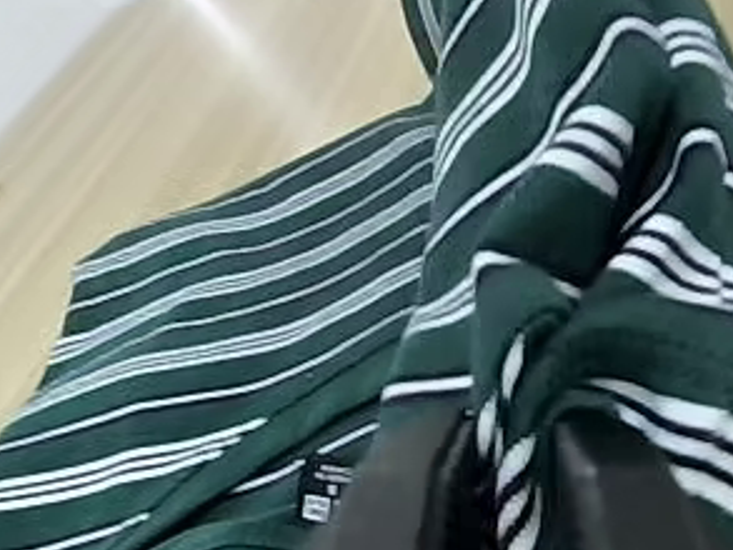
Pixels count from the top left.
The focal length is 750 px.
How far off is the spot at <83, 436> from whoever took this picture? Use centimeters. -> 28.7 cm
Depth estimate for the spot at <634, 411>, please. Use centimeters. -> 8.7 cm
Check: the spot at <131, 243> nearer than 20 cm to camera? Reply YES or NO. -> NO
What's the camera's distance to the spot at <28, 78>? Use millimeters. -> 865 mm
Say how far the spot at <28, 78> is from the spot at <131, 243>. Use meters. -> 0.542 m
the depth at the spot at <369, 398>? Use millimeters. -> 194 mm
